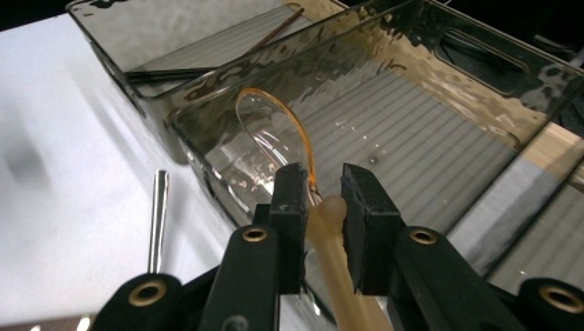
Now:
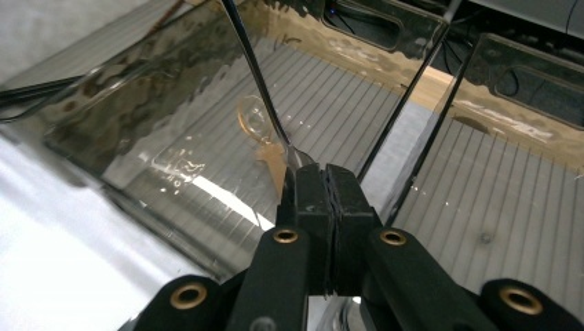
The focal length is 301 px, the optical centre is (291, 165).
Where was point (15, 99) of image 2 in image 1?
[149, 80]
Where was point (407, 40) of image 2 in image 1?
[529, 87]
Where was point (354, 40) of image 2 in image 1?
[465, 78]
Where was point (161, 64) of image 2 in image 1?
[277, 70]
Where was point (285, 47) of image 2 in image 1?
[389, 72]
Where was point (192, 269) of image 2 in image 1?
hidden
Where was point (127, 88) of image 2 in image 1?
[242, 88]
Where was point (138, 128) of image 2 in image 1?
[241, 124]
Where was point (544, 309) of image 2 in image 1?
on the gripper
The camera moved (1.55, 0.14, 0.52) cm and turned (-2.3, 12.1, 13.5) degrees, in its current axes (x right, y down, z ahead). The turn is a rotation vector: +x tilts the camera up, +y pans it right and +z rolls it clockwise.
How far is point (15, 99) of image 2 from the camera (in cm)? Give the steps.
Match in image 1: (149, 80)
Lens distortion: small
With the camera's turn undone = (149, 80) rotated by (2.3, -12.1, -13.5) degrees = (38, 103)
Disparity in x = 38 - 15 = 23 px
Pixels from centre = 38 - 291 = -253 px
Depth = (focal length * move right - pixels from centre * move ahead) / disparity = (301 * 1.55 - (-253) * 0.52) / 23 = (466.55 - (-131.56)) / 23 = 598.11 / 23 = 26.0 cm
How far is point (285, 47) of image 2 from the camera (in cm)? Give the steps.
Match in image 1: (389, 72)
Lens distortion: small
With the camera's turn undone = (389, 72) rotated by (2.3, -12.1, -13.5) degrees = (299, 50)
Disparity in x = 299 - 285 = 14 px
Pixels from centre = 299 - 291 = 8 px
Depth = (focal length * move right - pixels from centre * move ahead) / disparity = (301 * 1.55 - 8 * 0.52) / 14 = (466.55 - 4.16) / 14 = 462.39 / 14 = 33.0 cm
